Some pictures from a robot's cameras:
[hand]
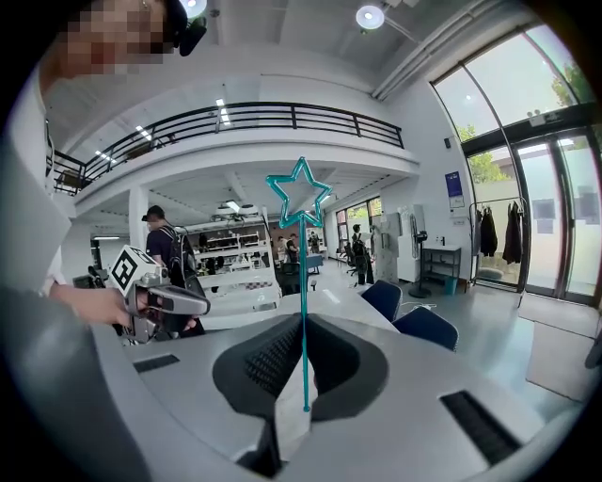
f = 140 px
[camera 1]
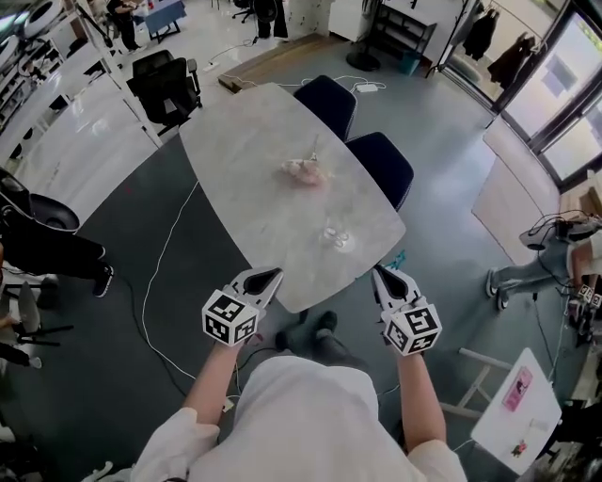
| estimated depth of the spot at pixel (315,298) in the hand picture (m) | 1.18 |
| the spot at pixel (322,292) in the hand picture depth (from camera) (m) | 1.30 |
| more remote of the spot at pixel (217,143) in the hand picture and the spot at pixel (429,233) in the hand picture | spot at pixel (429,233) in the hand picture |
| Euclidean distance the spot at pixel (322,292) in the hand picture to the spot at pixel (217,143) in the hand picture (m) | 2.38 |
